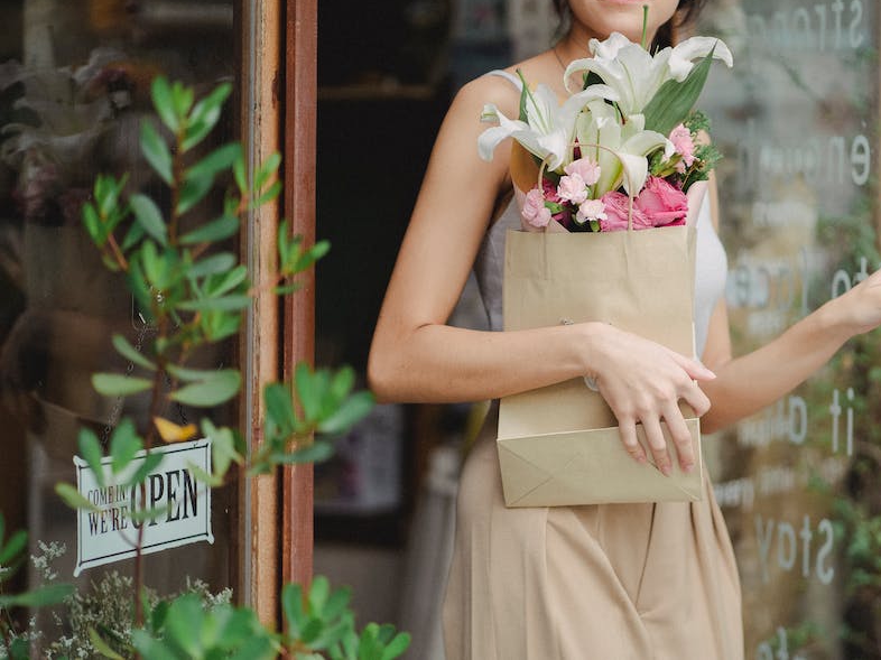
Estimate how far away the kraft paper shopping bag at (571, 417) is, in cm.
223.2
